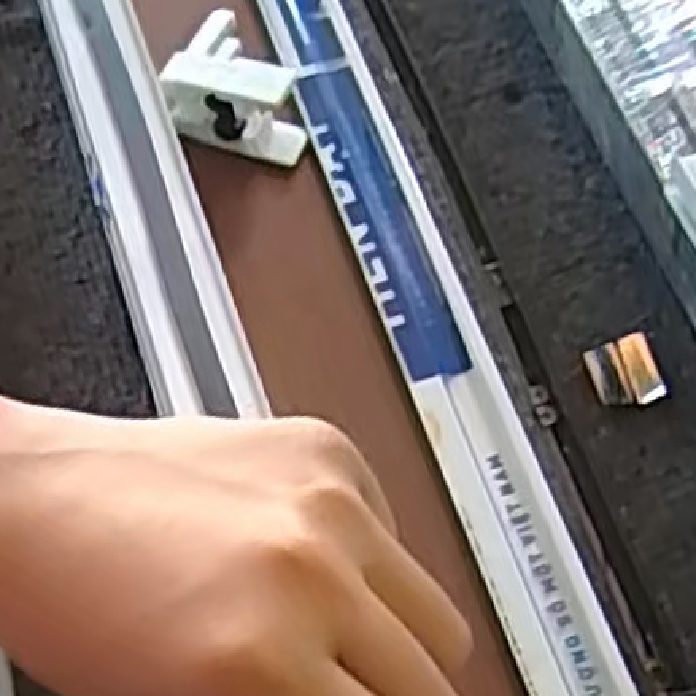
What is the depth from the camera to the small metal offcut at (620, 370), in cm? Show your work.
Edges: (615, 338), (644, 409)
True size parallel to the image plane: about 2.3 cm
Apparent size = sqrt((644 - 615)^2 + (409 - 338)^2) = 77 px
Focal length: about 1220 px
Depth = focal length * true size / apparent size = 1220 * 2.3 / 77 = 36.4 cm
